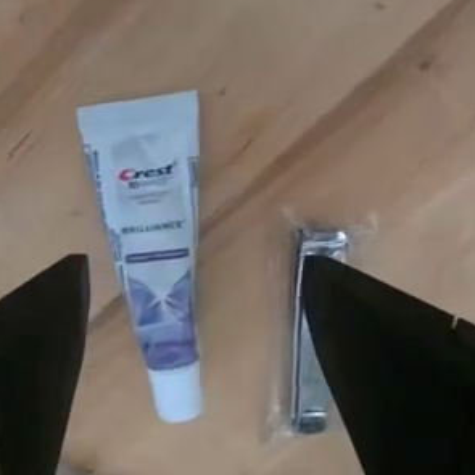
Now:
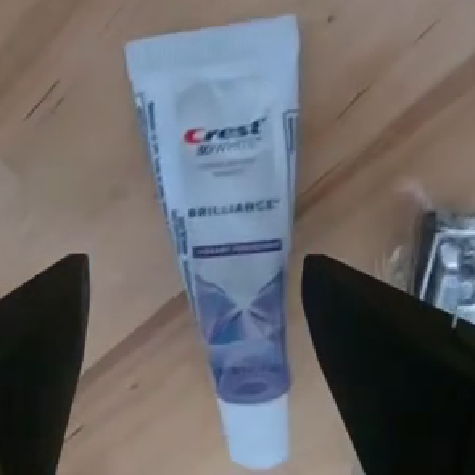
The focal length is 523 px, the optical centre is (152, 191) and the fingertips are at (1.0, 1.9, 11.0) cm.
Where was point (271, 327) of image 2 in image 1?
[182, 312]
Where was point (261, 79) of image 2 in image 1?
[173, 135]
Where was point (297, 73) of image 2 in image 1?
[198, 131]
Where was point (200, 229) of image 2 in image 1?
[131, 242]
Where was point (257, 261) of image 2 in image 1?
[171, 265]
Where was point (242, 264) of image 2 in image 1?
[160, 267]
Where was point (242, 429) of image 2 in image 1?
[165, 391]
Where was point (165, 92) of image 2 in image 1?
[105, 143]
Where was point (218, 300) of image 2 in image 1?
[143, 293]
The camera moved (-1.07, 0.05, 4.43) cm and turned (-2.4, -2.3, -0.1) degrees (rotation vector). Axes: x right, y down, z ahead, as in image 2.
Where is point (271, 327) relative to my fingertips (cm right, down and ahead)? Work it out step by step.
Match in image 1: (182, 312)
Lens distortion: small
With the camera's turn undone = (182, 312) rotated by (2.4, 2.3, 0.1) degrees = (203, 290)
Shift in x = 203 − 271 = -68 px
Pixels from centre = 203 − 152 = 51 px
Depth = (focal length × move right − pixels from centre × move ahead) / shift = (523 × (-1.07) − 51 × 4.43) / (-68) = (-559.61 − 225.93) / (-68) = -785.54 / (-68) = 11.6 cm
Right of the camera = (x − centre x) × depth / focal length = (271 − 152) × 11.6 / 523 = 2.6 cm
Down from the camera = (y − centre y) × depth / focal length = (327 − 191) × 11.6 / 523 = 3.0 cm
Offset = (right, down, depth) − fingertips = (2.6, 3.0, 11.6) − (1.0, 1.9, 11.0) = (1.6, 1.1, 0.6) cm
Between the fingers? maybe
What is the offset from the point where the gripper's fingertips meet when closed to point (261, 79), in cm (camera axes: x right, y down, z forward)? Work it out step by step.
Match in image 1: (173, 135)
Lens distortion: small
With the camera's turn undone = (173, 135) rotated by (2.4, 2.3, 0.1) degrees = (194, 113)
Shift in x = 194 − 261 = -67 px
Pixels from centre = 194 − 152 = 42 px
Depth = (focal length × move right − pixels from centre × move ahead) / shift = (523 × (-1.07) − 42 × 4.43) / (-67) = (-559.61 − 186.06) / (-67) = -745.67 / (-67) = 11.1 cm
Right of the camera = (x − centre x) × depth / focal length = (261 − 152) × 11.1 / 523 = 2.3 cm
Down from the camera = (y − centre y) × depth / focal length = (79 − 191) × 11.1 / 523 = -2.4 cm
Offset = (right, down, depth) − fingertips = (2.3, -2.4, 11.1) − (1.0, 1.9, 11.0) = (1.3, -4.3, 0.1) cm
Between the fingers? no
